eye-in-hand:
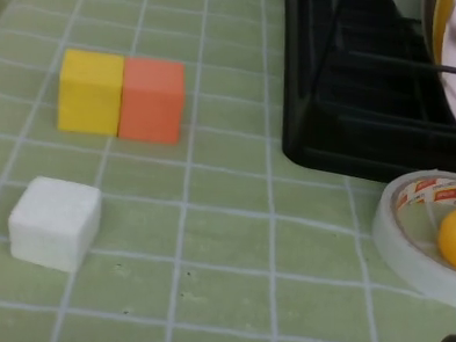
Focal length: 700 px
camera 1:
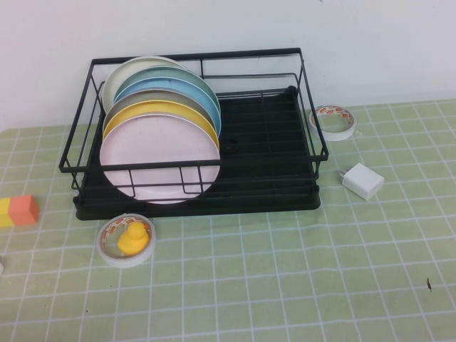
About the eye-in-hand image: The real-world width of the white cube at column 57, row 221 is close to 4 centimetres.
